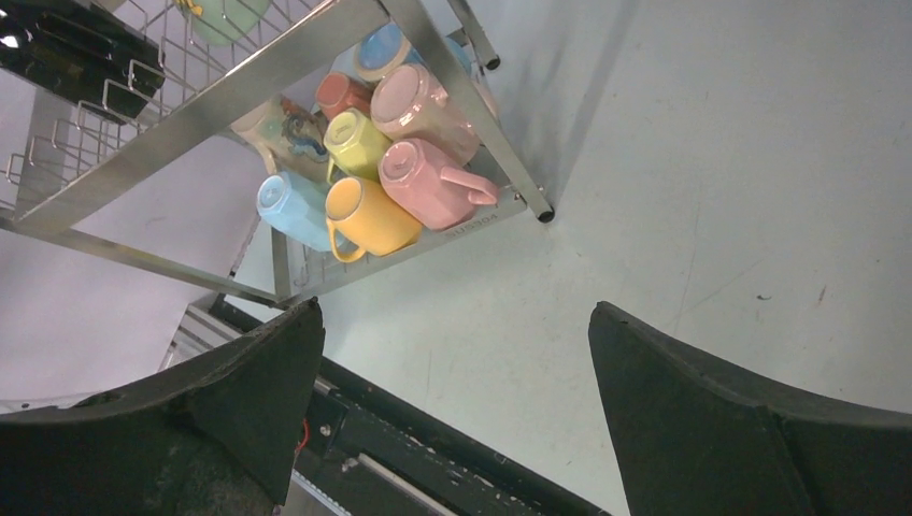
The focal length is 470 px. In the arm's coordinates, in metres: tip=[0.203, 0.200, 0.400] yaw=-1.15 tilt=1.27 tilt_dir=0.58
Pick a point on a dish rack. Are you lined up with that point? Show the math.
Dish rack: pixel (86, 176)
Going straight down, the gripper lands at: (625, 388)
Error right in the image ≈ -0.326 m
Error up in the image ≈ 0.140 m
Image right, in the arm's axes = (cos(yaw), sin(yaw)) = (cos(-1.15), sin(-1.15)) = (0.408, -0.913)
Image up, in the arm's axes = (-sin(yaw), cos(yaw)) = (0.913, 0.408)
Move = error right × image right + error up × image up = -0.326 × (0.408, -0.913) + 0.140 × (0.913, 0.408) = (-0.005, 0.355) m
Target = tip + move = (0.203, 0.200) + (-0.005, 0.355) = (0.198, 0.555) m
Length of the move = √((-0.005)² + 0.355²) = 0.355 m
Lined up (within 0.02 m)? 0.355 ≥ 0.02, so no
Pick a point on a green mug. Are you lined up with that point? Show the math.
Green mug: pixel (219, 29)
Going straight down, the gripper lands at: (625, 388)
Error right in the image ≈ -0.218 m
Error up in the image ≈ 0.247 m
Image right, in the arm's axes = (cos(yaw), sin(yaw)) = (cos(-1.15), sin(-1.15)) = (0.408, -0.913)
Image up, in the arm's axes = (-sin(yaw), cos(yaw)) = (0.913, 0.408)
Move = error right × image right + error up × image up = -0.218 × (0.408, -0.913) + 0.247 × (0.913, 0.408) = (0.137, 0.300) m
Target = tip + move = (0.203, 0.200) + (0.137, 0.300) = (0.340, 0.500) m
Length of the move = √(0.137² + 0.300²) = 0.330 m
Lined up (within 0.02 m)? 0.330 ≥ 0.02, so no
